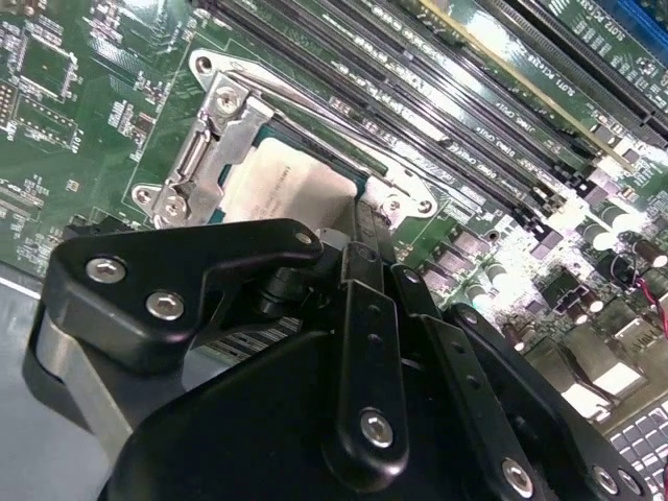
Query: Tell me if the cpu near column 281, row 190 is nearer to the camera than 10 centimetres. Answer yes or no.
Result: no
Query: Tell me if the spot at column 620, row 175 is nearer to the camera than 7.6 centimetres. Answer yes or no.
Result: no
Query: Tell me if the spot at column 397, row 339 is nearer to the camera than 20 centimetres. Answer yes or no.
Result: yes
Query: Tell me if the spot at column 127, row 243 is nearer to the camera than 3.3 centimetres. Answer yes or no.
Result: no
